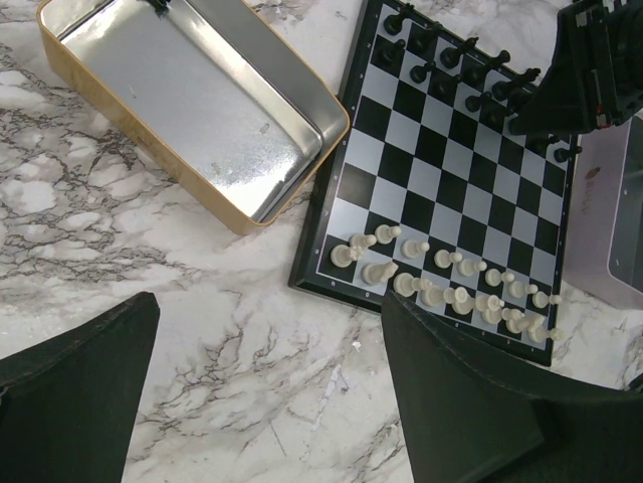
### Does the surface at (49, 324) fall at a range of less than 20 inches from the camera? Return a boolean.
True

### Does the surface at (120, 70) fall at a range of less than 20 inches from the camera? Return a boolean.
True

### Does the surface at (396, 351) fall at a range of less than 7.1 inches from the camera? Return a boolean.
True

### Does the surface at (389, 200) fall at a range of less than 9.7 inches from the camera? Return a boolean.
False

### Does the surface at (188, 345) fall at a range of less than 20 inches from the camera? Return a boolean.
True

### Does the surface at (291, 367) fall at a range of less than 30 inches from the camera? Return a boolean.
True

